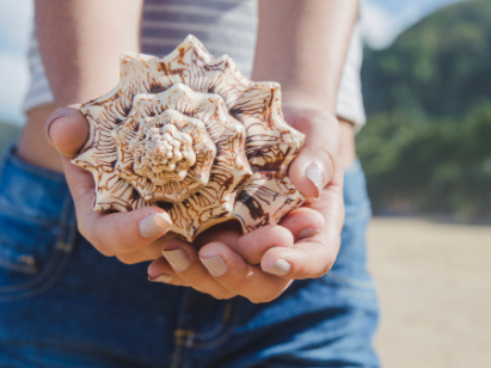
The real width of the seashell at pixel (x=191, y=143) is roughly 135 mm.
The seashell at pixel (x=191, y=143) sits 466 mm from the camera.
